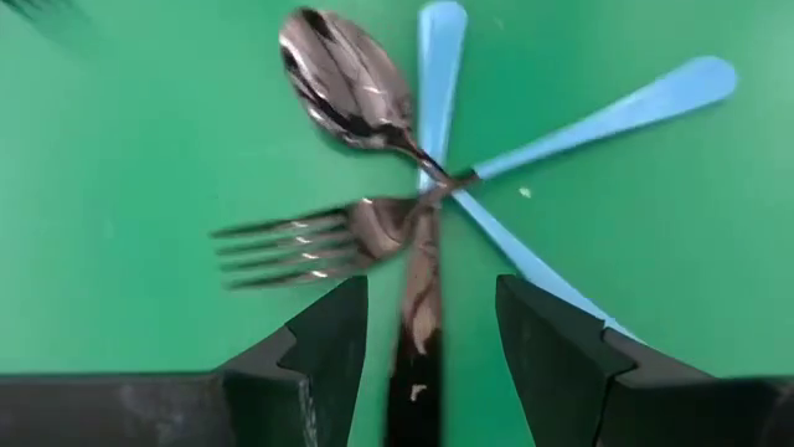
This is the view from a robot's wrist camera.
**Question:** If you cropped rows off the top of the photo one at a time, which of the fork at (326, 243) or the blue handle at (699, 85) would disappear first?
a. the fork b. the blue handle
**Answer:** b. the blue handle

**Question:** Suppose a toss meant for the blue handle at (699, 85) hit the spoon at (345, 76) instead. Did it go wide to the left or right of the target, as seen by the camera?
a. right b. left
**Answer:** b. left

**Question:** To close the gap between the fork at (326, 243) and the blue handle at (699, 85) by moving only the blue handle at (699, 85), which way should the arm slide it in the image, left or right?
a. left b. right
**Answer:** a. left

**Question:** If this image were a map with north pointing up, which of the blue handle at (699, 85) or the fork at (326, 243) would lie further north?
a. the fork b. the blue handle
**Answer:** b. the blue handle

